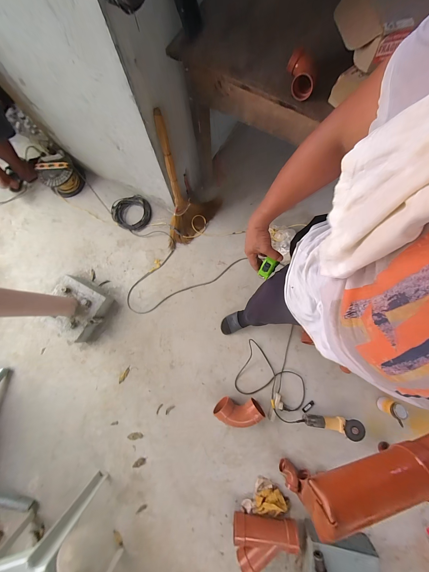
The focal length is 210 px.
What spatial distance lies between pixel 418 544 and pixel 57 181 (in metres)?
2.679

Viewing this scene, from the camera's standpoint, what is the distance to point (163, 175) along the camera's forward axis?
3.377ft

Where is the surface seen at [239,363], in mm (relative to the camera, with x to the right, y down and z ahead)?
(145, 444, 1214)

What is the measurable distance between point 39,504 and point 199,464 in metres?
0.768

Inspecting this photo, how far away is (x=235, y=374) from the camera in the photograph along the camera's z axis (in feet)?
3.949

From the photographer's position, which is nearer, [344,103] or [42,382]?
[344,103]

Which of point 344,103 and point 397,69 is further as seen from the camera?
point 344,103

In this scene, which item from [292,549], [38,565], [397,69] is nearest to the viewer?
[397,69]

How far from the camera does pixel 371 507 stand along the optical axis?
1.549ft

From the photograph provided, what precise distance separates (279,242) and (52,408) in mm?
1540

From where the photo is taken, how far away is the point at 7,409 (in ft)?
3.725

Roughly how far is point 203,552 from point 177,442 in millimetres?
475

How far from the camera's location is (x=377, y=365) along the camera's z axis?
0.895 feet

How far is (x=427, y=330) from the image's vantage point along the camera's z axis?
0.638 feet

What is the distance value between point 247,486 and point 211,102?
1744 mm

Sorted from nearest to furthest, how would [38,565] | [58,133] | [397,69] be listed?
1. [397,69]
2. [38,565]
3. [58,133]

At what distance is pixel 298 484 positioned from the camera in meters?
1.029

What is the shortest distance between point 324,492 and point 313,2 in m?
1.366

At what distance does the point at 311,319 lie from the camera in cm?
47.8

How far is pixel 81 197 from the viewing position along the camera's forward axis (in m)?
1.386

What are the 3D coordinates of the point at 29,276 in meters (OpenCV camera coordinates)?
(-1.107, -0.059, 1.276)

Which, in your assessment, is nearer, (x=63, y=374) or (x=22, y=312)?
(x=22, y=312)

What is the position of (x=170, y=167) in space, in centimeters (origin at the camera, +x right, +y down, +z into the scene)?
(-20.1, -54.3, 97.3)
